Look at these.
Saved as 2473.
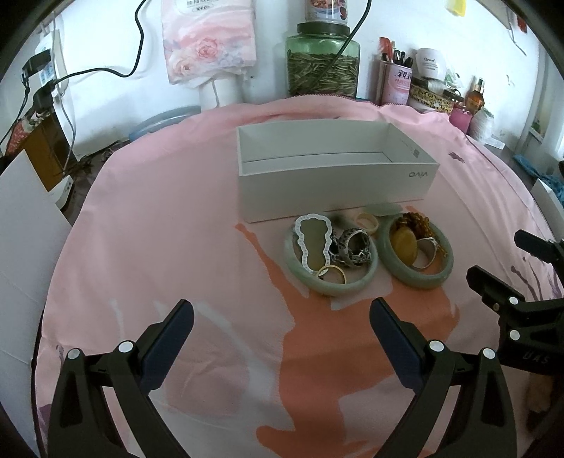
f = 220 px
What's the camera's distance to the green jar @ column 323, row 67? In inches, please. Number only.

10

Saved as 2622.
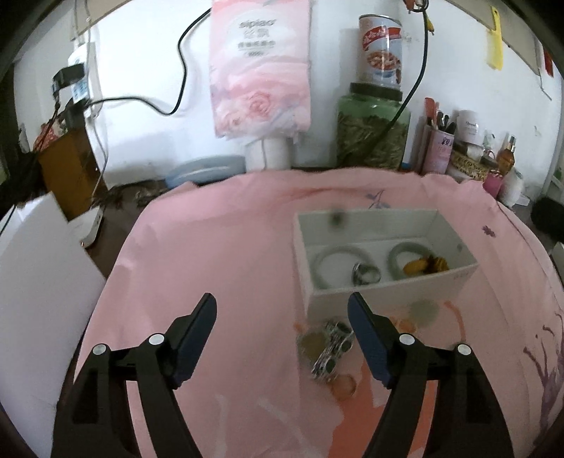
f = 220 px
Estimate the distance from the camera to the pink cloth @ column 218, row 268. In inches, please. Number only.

9

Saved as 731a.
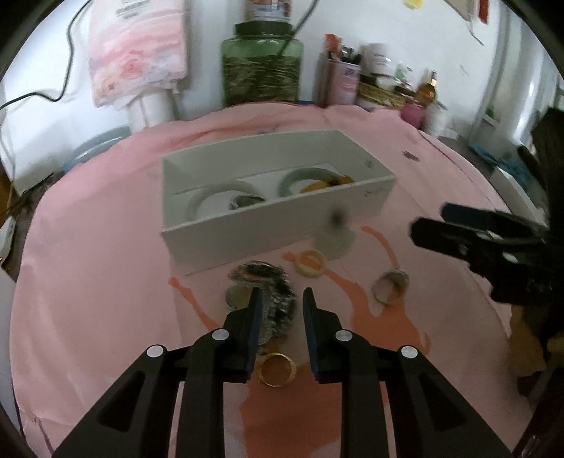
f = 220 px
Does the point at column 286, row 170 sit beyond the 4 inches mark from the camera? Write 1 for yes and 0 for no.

1

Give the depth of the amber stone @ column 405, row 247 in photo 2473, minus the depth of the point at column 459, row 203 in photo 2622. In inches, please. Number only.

-6

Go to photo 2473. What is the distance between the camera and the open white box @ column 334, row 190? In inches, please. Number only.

6

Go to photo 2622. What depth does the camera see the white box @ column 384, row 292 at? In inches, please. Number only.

6

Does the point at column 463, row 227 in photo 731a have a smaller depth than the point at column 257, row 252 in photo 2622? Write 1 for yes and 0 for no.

1

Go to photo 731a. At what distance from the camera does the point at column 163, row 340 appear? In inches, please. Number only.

4

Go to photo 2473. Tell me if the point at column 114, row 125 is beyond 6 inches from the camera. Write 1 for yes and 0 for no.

1

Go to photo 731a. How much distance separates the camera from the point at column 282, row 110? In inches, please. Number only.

10

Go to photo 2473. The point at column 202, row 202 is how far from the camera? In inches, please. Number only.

8

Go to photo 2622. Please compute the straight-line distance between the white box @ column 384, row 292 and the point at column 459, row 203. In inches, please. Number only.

12

